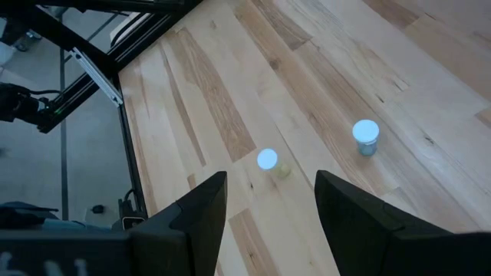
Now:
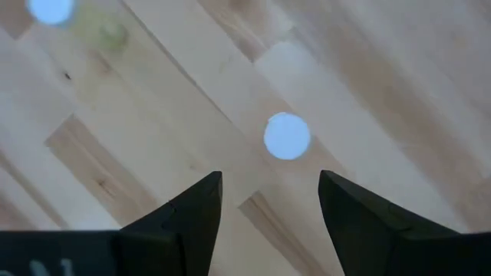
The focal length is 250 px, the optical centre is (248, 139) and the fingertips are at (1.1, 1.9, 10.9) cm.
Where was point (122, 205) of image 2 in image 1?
[259, 274]
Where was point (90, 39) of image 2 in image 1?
[271, 170]
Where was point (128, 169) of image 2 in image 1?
[269, 251]
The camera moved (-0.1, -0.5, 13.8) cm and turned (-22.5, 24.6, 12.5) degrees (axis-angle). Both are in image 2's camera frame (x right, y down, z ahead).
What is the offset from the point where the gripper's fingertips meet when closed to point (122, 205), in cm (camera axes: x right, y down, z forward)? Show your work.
Match in image 1: (259, 274)
Lens distortion: small
Without the rotation = (259, 274) rotated by (22.5, -24.6, -12.5) degrees = (169, 174)
Disparity in x = 169 - 122 = 47 px
Pixels from centre = 169 - 248 = -79 px
Depth = (focal length × move right - pixels from centre × move ahead) / disparity = (250 × (-0.1) - (-79) × 13.8) / 47 = (-25 - (-1090.2)) / 47 = 1065.2 / 47 = 22.7 cm
Right of the camera ≈ -11.7 cm
Down from the camera ≈ 6.0 cm
Offset = (right, down, depth) - fingertips = (-11.7, 6.0, 22.7) - (1.1, 1.9, 10.9) = (-12.8, 4.1, 11.8) cm
Is that point where the fingertips would close? no
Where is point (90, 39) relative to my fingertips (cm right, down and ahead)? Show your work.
Match in image 1: (271, 170)
Lens distortion: small
Without the rotation = (271, 170) rotated by (22.5, -24.6, -12.5) degrees = (154, 75)
Disparity in x = 154 - 90 = 64 px
Pixels from centre = 154 - 248 = -94 px
Depth = (focal length × move right - pixels from centre × move ahead) / disparity = (250 × (-0.1) - (-94) × 13.8) / 64 = (-25 - (-1297.2)) / 64 = 1272.2 / 64 = 19.9 cm
Right of the camera ≈ -12.8 cm
Down from the camera ≈ -8.1 cm
Offset = (right, down, depth) - fingertips = (-12.8, -8.1, 19.9) - (1.1, 1.9, 10.9) = (-13.9, -10.0, 9.0) cm
Is that point where the fingertips would close? no
